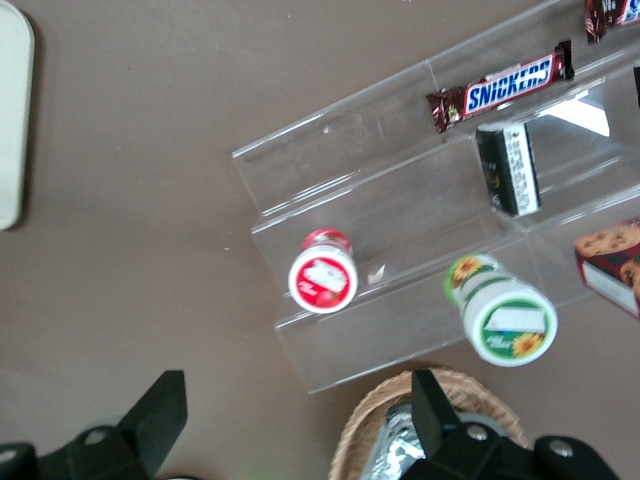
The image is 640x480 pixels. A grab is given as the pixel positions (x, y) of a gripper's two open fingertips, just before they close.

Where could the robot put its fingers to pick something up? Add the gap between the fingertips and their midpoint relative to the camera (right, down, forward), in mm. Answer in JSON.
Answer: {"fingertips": [[481, 53], [513, 121]], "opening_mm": 79, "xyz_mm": [184, -162, 405]}

